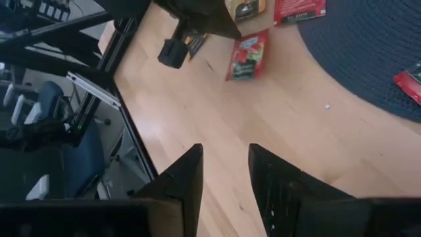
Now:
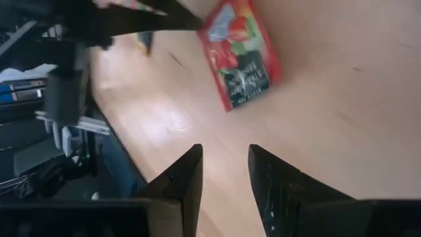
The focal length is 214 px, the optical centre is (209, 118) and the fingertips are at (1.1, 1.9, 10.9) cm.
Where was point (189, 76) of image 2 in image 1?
[214, 76]
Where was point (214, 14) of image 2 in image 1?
[248, 37]
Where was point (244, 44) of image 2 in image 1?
[252, 55]
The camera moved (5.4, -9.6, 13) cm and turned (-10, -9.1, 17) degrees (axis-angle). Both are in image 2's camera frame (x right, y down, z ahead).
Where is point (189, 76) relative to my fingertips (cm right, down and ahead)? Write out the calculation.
Match in image 1: (214, 76)
Lens distortion: small
Corrected for the turn = (214, 76) rotated by (10, 9.1, -17) degrees = (230, 30)
Disparity in y = 30 − 76 = -46 px
Pixels from centre = 30 − 118 = -88 px
Depth = (focal length × move down − pixels from centre × move ahead) / disparity = (214 × (-9.6) − (-88) × 13) / (-46) = (-2054.4 − (-1144)) / (-46) = -910.4 / (-46) = 19.8 cm
Right of the camera = (x − centre x) × depth / focal length = (189 − 209) × 19.8 / 214 = -1.9 cm
Down from the camera = (y − centre y) × depth / focal length = (76 − 118) × 19.8 / 214 = -3.9 cm
From the fingertips = (right, down, depth) − fingertips = (-1.9, -3.9, 19.8) − (1.1, 1.9, 10.9) = (-3.0, -5.8, 8.9) cm
Between the fingers? no
